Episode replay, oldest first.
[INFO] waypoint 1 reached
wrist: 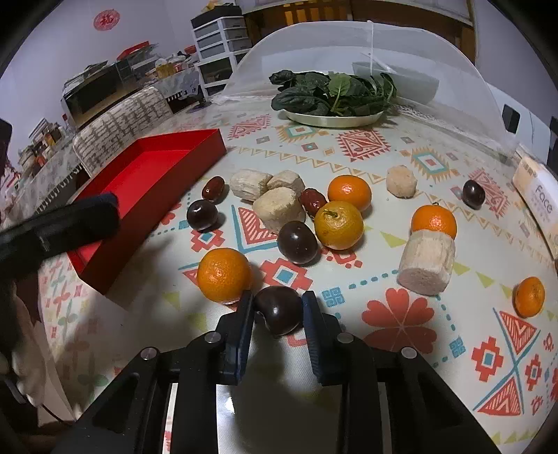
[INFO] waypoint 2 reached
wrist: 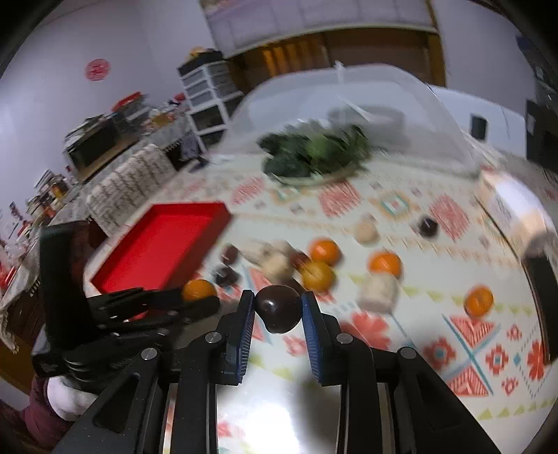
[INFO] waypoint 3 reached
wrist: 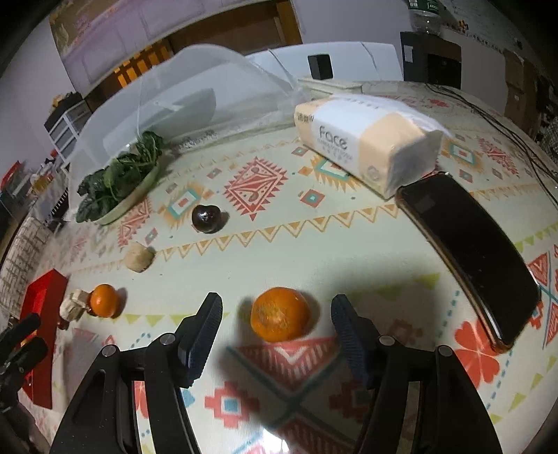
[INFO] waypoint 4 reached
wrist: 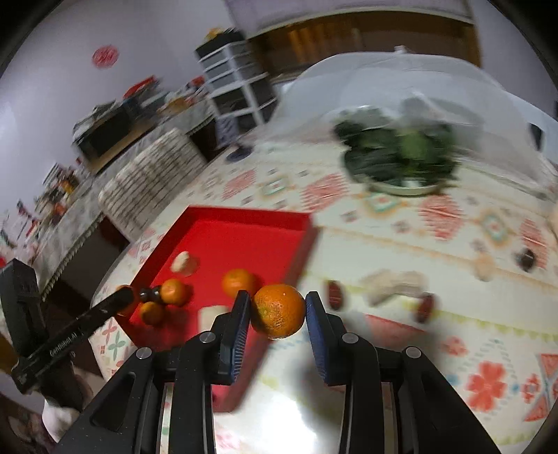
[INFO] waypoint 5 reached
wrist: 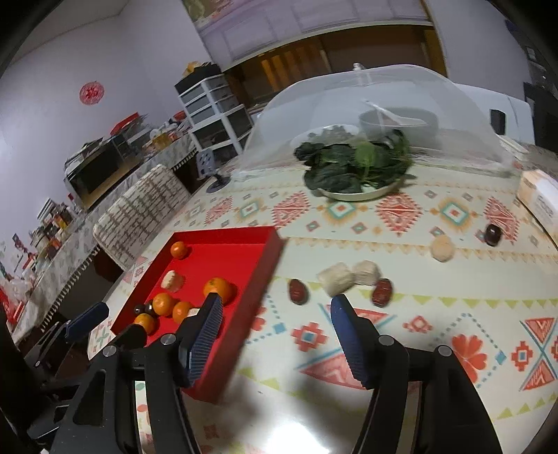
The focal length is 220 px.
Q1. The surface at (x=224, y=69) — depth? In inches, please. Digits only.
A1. 46.8

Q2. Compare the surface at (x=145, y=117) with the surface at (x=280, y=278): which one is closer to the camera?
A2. surface at (x=280, y=278)

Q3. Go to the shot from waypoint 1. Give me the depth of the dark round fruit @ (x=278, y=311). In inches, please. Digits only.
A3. 4.4

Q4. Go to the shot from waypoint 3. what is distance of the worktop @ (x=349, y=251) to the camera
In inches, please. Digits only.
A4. 5.9

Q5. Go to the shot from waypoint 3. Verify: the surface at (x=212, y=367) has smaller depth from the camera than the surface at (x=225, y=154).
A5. yes

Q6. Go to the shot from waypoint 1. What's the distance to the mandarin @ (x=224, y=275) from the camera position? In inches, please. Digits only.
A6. 4.7

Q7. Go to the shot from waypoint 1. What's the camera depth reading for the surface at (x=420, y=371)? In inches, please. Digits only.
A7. 2.1

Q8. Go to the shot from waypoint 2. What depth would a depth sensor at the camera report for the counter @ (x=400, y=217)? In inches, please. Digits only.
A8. 10.5

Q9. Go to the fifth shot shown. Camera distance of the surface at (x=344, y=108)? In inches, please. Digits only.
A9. 17.7

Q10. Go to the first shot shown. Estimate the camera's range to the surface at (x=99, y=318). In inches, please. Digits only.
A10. 5.6

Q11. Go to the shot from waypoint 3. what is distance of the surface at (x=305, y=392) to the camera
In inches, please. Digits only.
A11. 3.9

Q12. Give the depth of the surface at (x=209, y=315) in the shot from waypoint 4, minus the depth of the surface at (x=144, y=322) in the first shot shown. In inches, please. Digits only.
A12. 2.5

